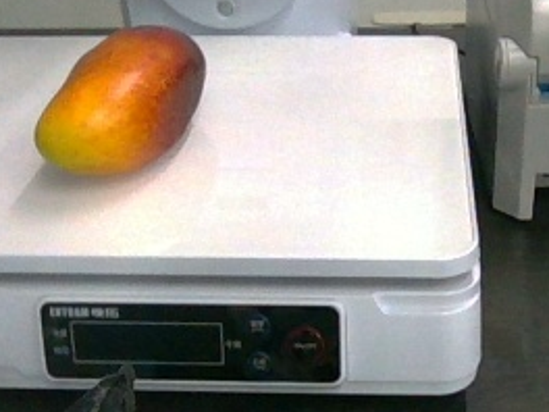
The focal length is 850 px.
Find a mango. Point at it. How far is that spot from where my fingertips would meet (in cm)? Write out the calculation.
Where the fingertips would meet: at (463, 399), depth ≈ 10.1 cm
Mango: at (121, 100), depth ≈ 39.6 cm
Forward = object depth - fingertip depth = 39.6 - 10.1 = 29.5 cm
Right of the fingertips ≈ -13.4 cm
Down from the fingertips ≈ -7.4 cm
Straight-line distance = sqrt(forward^2 + right^2 + down^2) = sqrt(29.5^2 + (-13.4)^2 + (-7.4)^2) = 33.2 cm
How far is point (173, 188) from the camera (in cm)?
41.1
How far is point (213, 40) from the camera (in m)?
0.597
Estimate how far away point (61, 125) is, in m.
0.386
